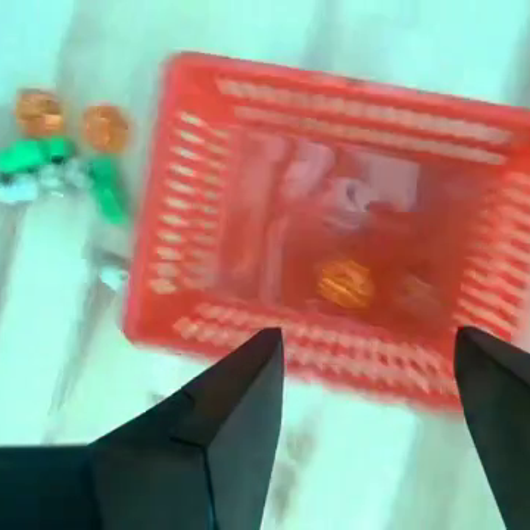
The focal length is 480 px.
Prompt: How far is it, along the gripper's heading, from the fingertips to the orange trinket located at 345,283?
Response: about 0.119 m

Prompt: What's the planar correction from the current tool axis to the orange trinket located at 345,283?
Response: 0.004 m left and 0.035 m down

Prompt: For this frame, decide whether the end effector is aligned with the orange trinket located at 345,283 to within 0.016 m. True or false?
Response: false

